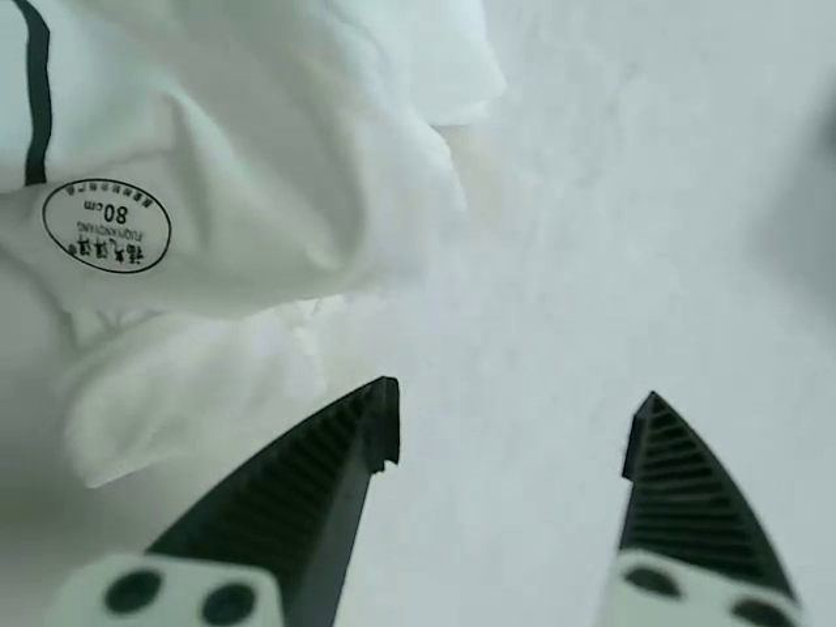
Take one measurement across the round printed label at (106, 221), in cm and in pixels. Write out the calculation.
Actual size ≈ 2.6 cm
Edge pixels: (95, 268), (117, 180)
Size in the image = √((117 − 95)² + (268 − 180)²) = 91 px
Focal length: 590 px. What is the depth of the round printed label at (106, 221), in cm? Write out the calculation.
Depth = focal length × actual size / size in the image = 590 × 2.6 / 91 = 16.9 cm
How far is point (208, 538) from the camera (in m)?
0.09
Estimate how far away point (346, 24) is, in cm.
16.6
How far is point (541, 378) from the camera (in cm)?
19.3
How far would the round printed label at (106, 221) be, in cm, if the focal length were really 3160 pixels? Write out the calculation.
Depth = focal length × actual size / size in the image = 3160 × 2.6 / 91 = 90.3 cm
